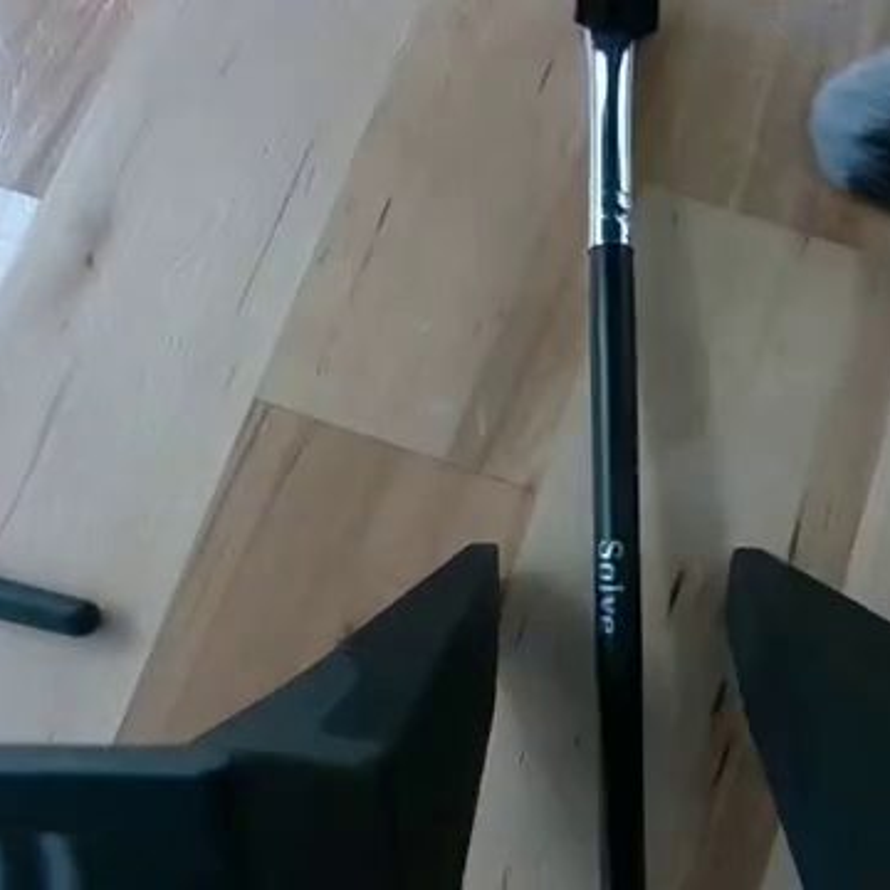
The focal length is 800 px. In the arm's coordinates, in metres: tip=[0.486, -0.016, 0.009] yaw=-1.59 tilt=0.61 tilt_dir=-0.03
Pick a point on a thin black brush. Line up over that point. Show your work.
Thin black brush: pixel (614, 372)
Spot straight below the gripper: (630, 592)
Offset right in the picture: about -0.003 m
Offset up in the picture: about 0.028 m
Picture right, in the arm's axes = (cos(yaw), sin(yaw)) = (cos(-1.59), sin(-1.59)) = (-0.019, -1.000)
Picture up, in the arm's axes = (-sin(yaw), cos(yaw)) = (1.000, -0.019)
Move = offset right * picture right + offset up * picture up = -0.003 * (-0.019, -1.000) + 0.028 * (1.000, -0.019) = (0.028, 0.002) m
New position = tip + move = (0.486, -0.016) + (0.028, 0.002) = (0.514, -0.014) m
Length of the move = sqrt(0.028^2 + 0.002^2) = 0.028 m
Lined up already (within 0.02 m)? 0.028 >= 0.02, so no
